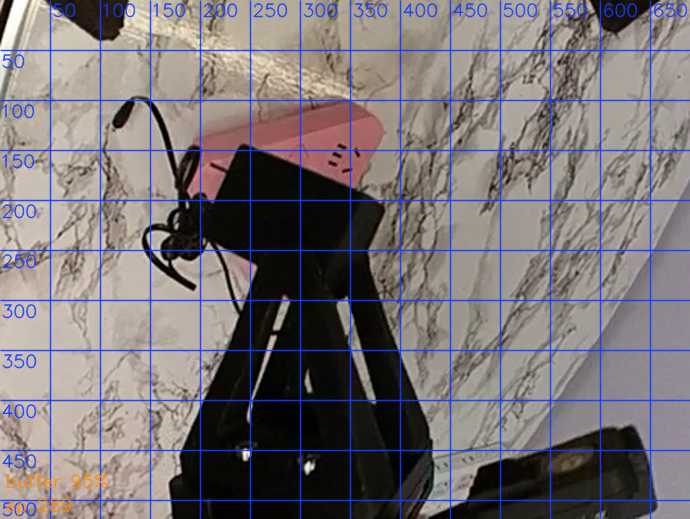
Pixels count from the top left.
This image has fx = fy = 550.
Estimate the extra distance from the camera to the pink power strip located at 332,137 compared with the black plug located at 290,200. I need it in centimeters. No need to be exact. 17 cm
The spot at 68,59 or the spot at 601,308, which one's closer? the spot at 68,59
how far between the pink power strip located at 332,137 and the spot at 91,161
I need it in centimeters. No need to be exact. 15 cm
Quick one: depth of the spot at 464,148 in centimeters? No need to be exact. 43 cm
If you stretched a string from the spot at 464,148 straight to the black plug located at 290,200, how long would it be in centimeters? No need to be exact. 30 cm
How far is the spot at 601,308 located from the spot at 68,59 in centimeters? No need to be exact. 64 cm
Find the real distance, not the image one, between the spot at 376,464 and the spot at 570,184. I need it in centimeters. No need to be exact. 44 cm
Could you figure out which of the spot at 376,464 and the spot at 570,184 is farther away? the spot at 570,184
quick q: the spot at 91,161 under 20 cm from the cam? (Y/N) N
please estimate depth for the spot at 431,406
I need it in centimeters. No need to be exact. 59 cm
